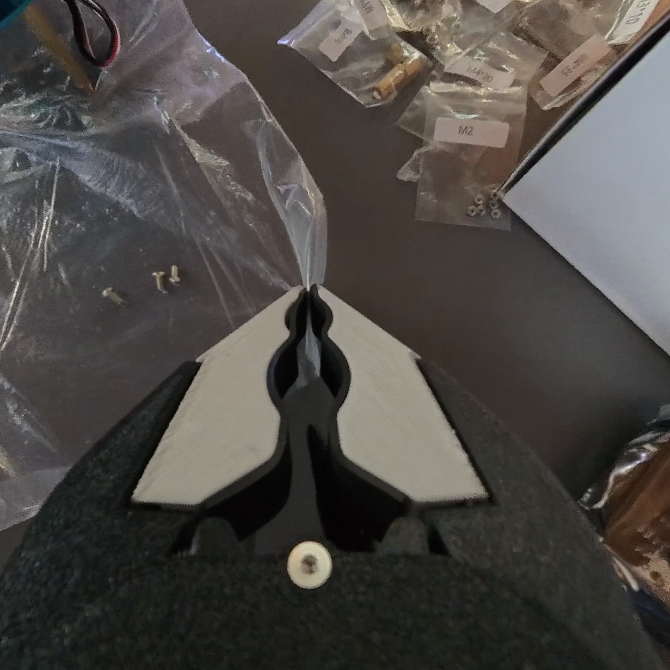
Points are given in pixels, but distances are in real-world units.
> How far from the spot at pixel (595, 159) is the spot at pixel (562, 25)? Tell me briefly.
Just about 10.2 centimeters.
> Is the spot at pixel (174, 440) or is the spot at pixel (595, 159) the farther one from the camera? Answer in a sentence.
The spot at pixel (595, 159) is further.
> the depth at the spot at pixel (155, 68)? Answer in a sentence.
It's roughly 16.5 centimeters from the lens.
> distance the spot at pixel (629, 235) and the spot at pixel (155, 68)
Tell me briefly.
Around 20.6 centimeters.
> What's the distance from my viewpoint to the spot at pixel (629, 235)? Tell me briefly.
Looks like 13.1 centimeters.
